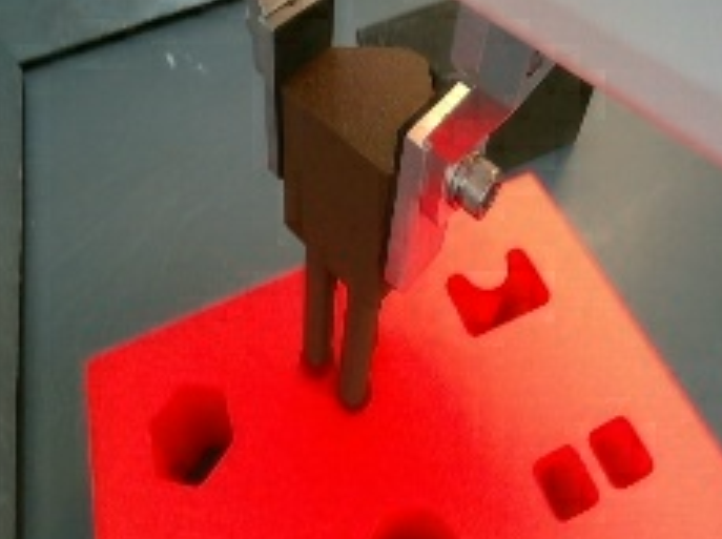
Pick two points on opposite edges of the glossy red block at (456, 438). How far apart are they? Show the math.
True size ≈ 24.1 cm
Opposite edges: (93, 438), (710, 438)
Size in the image = 710 − 93 = 617 px
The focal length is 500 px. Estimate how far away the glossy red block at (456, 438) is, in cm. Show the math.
Depth = focal length × true size ÷ size in the image = 500 × 24.1 ÷ 617 = 19.5 cm
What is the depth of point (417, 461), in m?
0.19
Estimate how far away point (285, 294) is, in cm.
22.7
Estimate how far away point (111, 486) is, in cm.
19.0
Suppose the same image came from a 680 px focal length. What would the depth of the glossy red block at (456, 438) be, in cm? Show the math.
Depth = focal length × true size ÷ size in the image = 680 × 24.1 ÷ 617 = 26.6 cm
